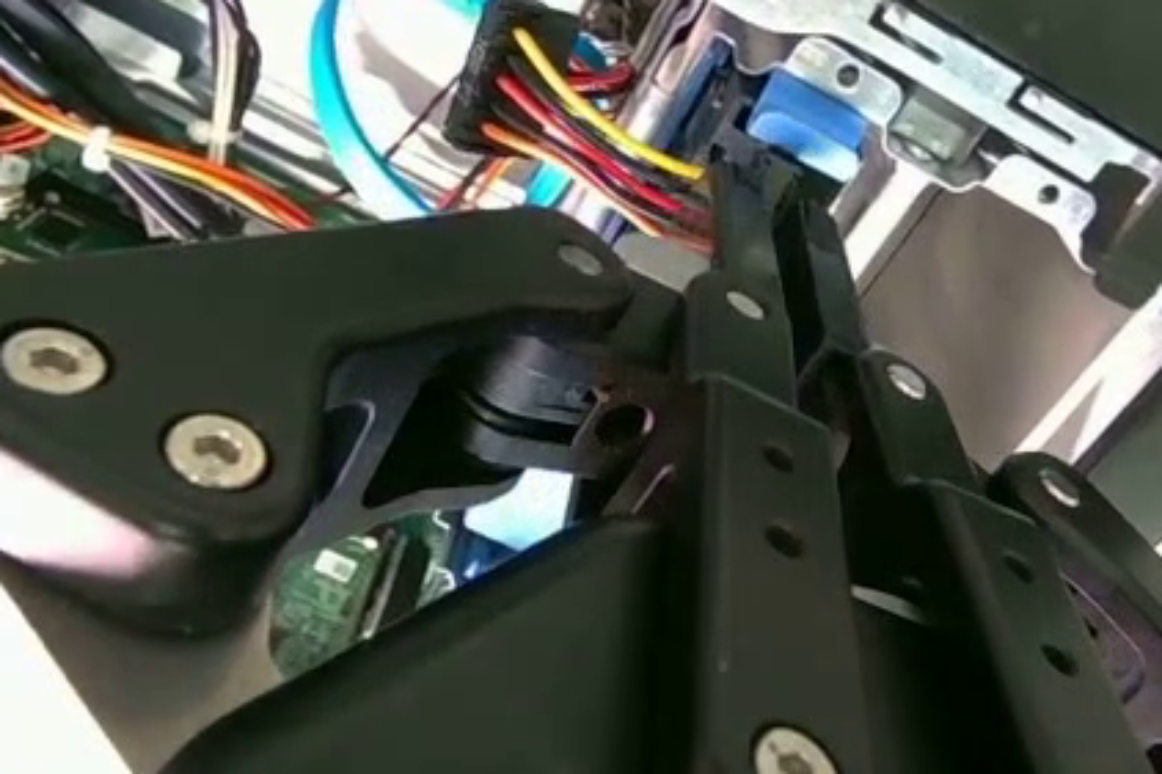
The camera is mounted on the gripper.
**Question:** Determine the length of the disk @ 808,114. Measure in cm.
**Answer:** 1.7 centimeters.

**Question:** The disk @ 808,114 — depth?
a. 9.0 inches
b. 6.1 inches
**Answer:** b.

